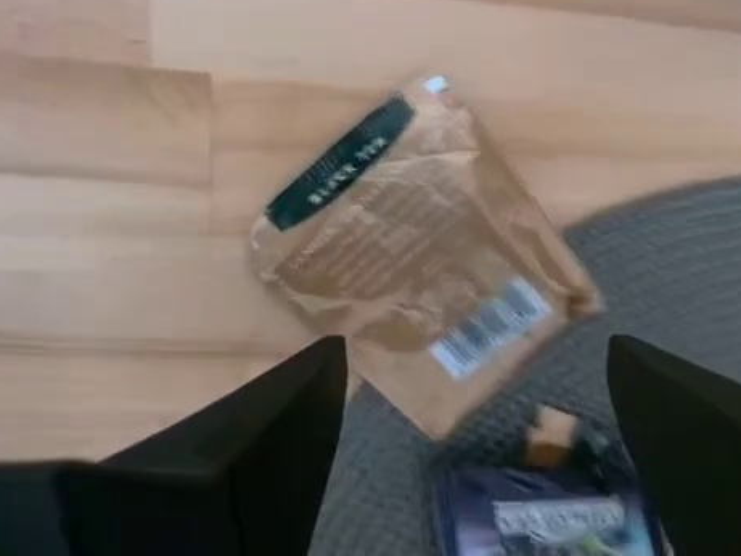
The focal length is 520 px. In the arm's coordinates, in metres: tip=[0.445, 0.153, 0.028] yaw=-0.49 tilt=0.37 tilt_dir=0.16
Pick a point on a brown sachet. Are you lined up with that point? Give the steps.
Brown sachet: pixel (413, 253)
Spot straight below the gripper: (445, 334)
Offset right in the image ~ -0.008 m
Offset up in the image ~ 0.021 m
Image right, in the arm's axes = (cos(yaw), sin(yaw)) = (cos(-0.49), sin(-0.49)) = (0.882, -0.471)
Image up, in the arm's axes = (-sin(yaw), cos(yaw)) = (0.471, 0.882)
Move = offset right * image right + offset up * image up = -0.008 * (0.882, -0.471) + 0.021 * (0.471, 0.882) = (0.003, 0.022) m
Target = tip + move = (0.445, 0.153) + (0.003, 0.022) = (0.448, 0.175) m
Length of the move = sqrt(0.003**2 + 0.022**2) = 0.022 m
Lined up (within 0.02 m)? 0.022 >= 0.02, so no
